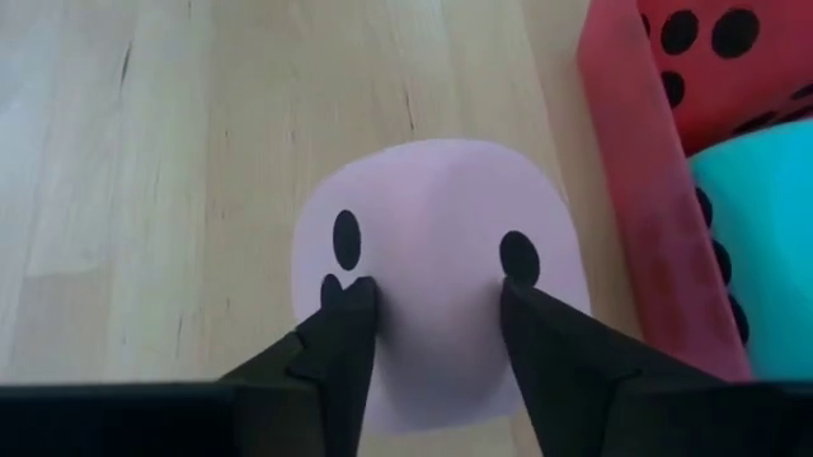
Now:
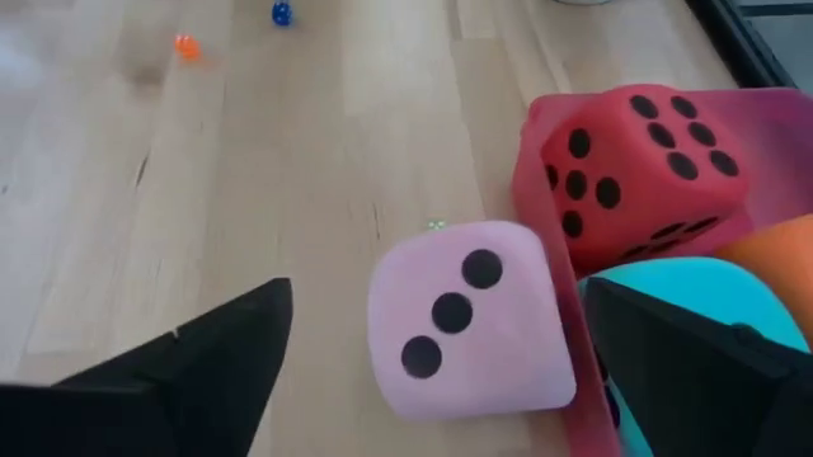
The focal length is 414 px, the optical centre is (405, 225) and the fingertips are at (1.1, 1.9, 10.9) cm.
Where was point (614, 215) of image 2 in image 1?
[738, 67]
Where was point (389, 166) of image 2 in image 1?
[421, 40]
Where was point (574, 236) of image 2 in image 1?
[674, 105]
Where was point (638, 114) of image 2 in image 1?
out of view
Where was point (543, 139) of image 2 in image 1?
out of view
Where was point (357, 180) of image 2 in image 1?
[382, 60]
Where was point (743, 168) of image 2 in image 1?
out of view
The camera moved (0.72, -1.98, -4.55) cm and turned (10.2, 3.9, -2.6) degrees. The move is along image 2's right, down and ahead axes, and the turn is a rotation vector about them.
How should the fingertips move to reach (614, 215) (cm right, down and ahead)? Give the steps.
Same point in image 1: (738, 67)
Lens distortion: small
Without the rotation = (738, 67) rotated by (-10.2, -3.9, 2.6) degrees = (685, 165)
Shift in x = 685 - 614 = 71 px
Pixels from centre = 685 - 405 = 280 px
Depth = (focal length × move right - pixels from centre × move ahead) / shift = (414 × 0.72 - 280 × (-4.55)) / 71 = (298.08 - (-1274)) / 71 = 1572.08 / 71 = 22.1 cm
Right of the camera ≈ 11.3 cm
Down from the camera ≈ -0.6 cm
Offset = (right, down, depth) - fingertips = (11.3, -0.6, 22.1) - (1.1, 1.9, 10.9) = (10.2, -2.5, 11.2) cm
Is that point where the fingertips would close? no
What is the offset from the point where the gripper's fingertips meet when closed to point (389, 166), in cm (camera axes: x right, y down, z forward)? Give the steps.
Same point in image 1: (421, 40)
Lens distortion: small
Without the rotation = (421, 40) rotated by (-10.2, -3.9, 2.6) degrees = (399, 123)
Shift in y = 123 - 166 = -43 px
Pixels from centre = 123 - 225 = -102 px
Depth = (focal length × move down - pixels from centre × move ahead) / shift = (414 × (-1.98) - (-102) × (-4.55)) / (-43) = (-819.72 - 464.1) / (-43) = -1283.82 / (-43) = 29.9 cm
Right of the camera = (x - centre x) × depth / focal length = (389 - 405) × 29.9 / 414 = -1.2 cm
Down from the camera = (y - centre y) × depth / focal length = (166 - 225) × 29.9 / 414 = -4.3 cm
Offset = (right, down, depth) - fingertips = (-1.2, -4.3, 29.9) - (1.1, 1.9, 10.9) = (-2.3, -6.2, 19.0) cm
Is that point where the fingertips would close? no
